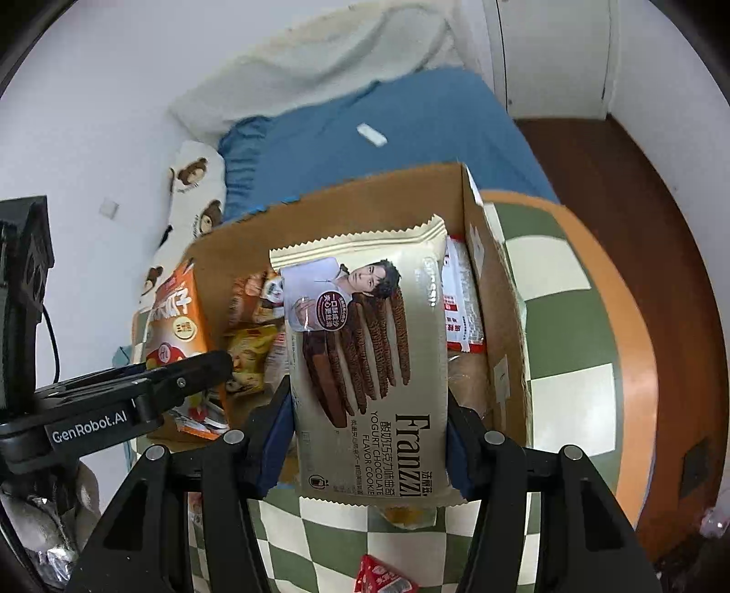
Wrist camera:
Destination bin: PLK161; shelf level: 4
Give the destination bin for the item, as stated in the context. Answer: The destination bin is PLK161.
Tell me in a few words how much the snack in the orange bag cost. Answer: Can't tell from the photo.
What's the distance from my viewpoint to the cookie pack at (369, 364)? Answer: 9.5cm
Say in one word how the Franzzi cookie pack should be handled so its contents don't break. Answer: Gently
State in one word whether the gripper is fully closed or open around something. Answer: Open
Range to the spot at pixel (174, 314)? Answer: 13.9cm
